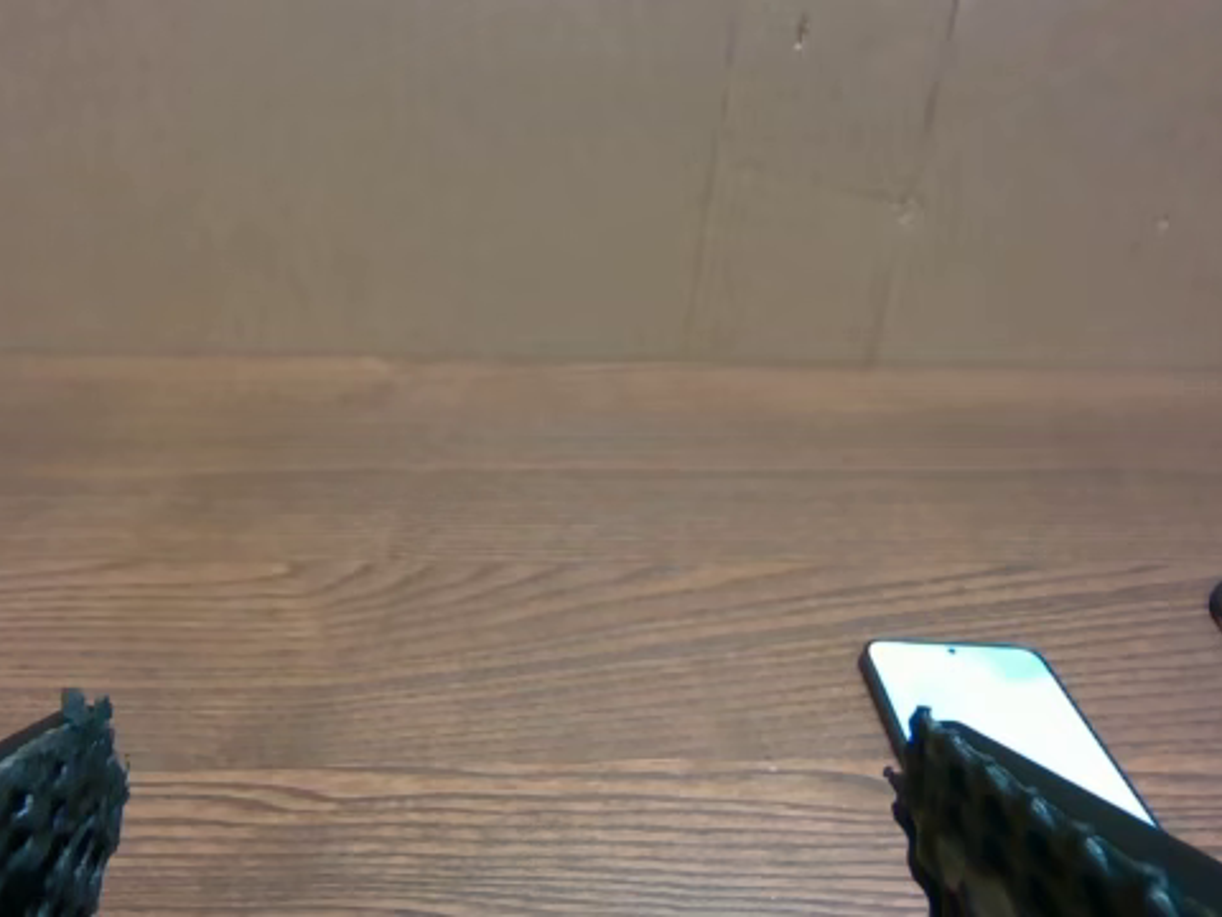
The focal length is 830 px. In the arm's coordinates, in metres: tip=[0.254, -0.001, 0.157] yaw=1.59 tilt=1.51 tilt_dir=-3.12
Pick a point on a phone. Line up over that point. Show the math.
Phone: at (983, 686)
Where the gripper would land: below the picture
Offset right in the picture: about 0.194 m
Offset up in the picture: about 0.177 m
Picture right, in the arm's axes = (cos(yaw), sin(yaw)) = (cos(1.59), sin(1.59)) = (-0.019, 1.000)
Picture up, in the arm's axes = (-sin(yaw), cos(yaw)) = (-1.000, -0.019)
Move = offset right * picture right + offset up * picture up = 0.194 * (-0.019, 1.000) + 0.177 * (-1.000, -0.019) = (-0.181, 0.191) m
New position = tip + move = (0.254, -0.001) + (-0.181, 0.191) = (0.073, 0.190) m
Distance to move = sqrt((-0.181)^2 + 0.191^2) = 0.263 m
Already lined up (within 0.02 m)? 0.263 >= 0.02, so no
